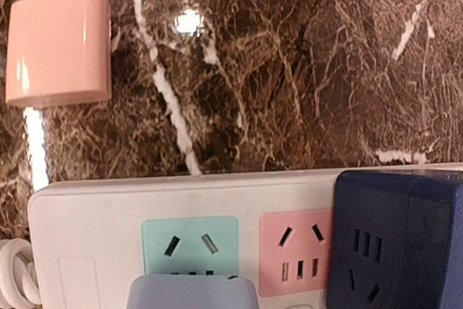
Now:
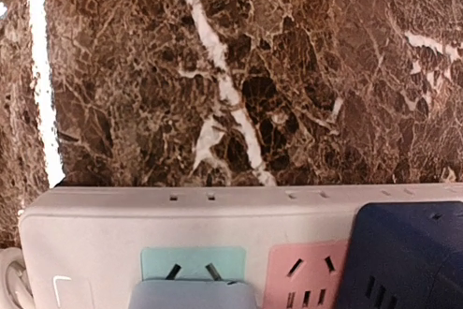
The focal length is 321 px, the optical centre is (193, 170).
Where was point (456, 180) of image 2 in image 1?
hidden
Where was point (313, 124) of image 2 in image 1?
hidden
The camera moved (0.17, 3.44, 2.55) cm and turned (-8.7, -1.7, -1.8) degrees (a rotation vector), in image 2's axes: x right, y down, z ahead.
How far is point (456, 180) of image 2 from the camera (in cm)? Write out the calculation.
Match in image 1: hidden, so can't triangulate
Depth: about 13.2 cm
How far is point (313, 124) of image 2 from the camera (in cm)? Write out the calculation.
Match in image 1: hidden, so can't triangulate
Depth: about 12.3 cm
